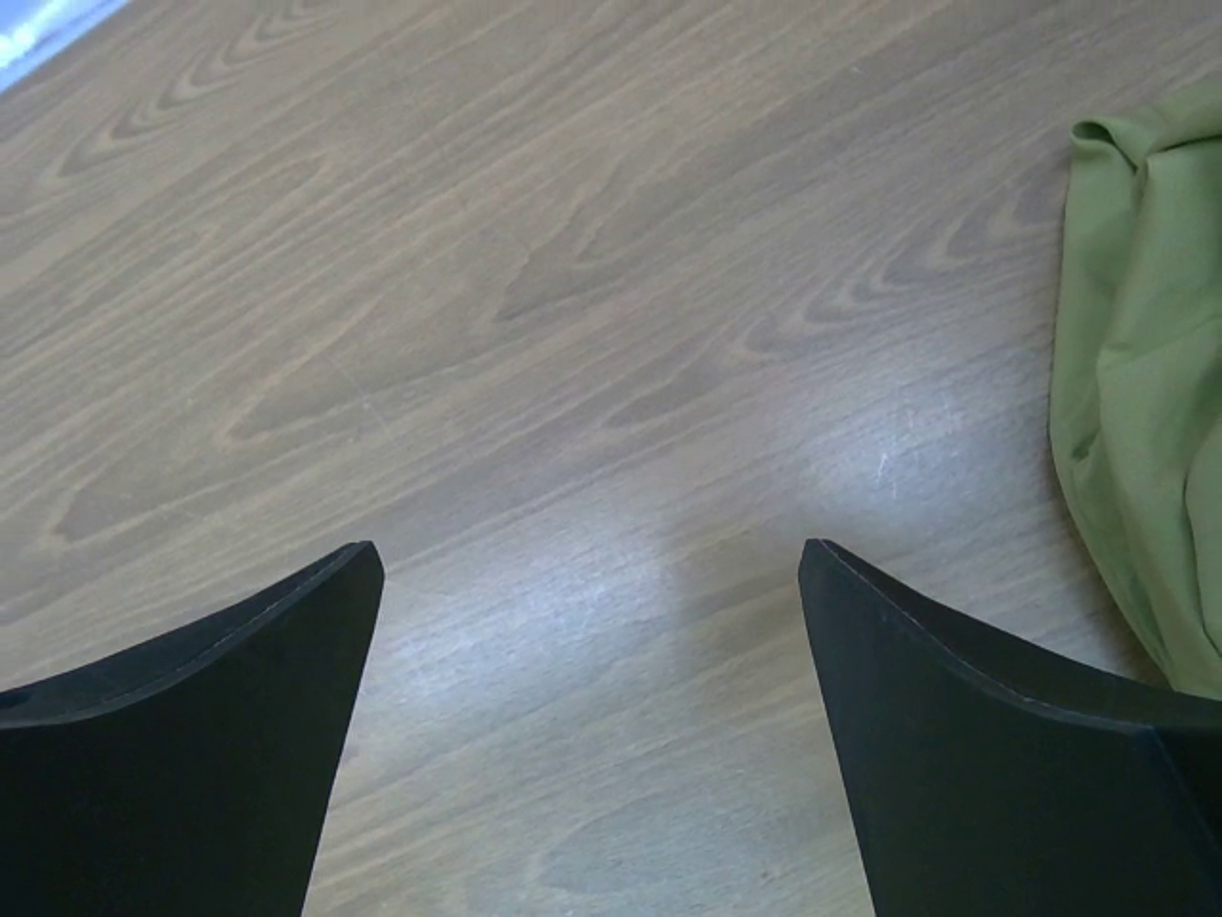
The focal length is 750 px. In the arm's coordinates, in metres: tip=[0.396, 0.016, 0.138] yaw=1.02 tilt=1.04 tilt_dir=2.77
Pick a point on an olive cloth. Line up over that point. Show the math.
Olive cloth: pixel (1135, 428)
Where the gripper would land: (702, 564)
Offset right in the image ≈ 0.120 m
Offset up in the image ≈ 0.032 m
Image right, in the arm's axes = (cos(yaw), sin(yaw)) = (cos(1.02), sin(1.02)) = (0.523, 0.852)
Image up, in the arm's axes = (-sin(yaw), cos(yaw)) = (-0.852, 0.523)
Move = offset right × image right + offset up × image up = 0.120 × (0.523, 0.852) + 0.032 × (-0.852, 0.523) = (0.035, 0.119) m
Goal = tip + move = (0.396, 0.016) + (0.035, 0.119) = (0.431, 0.135) m
Distance to move = √(0.035² + 0.119²) = 0.124 m
Lined up already (within 0.02 m)? 0.124 ≥ 0.02, so no
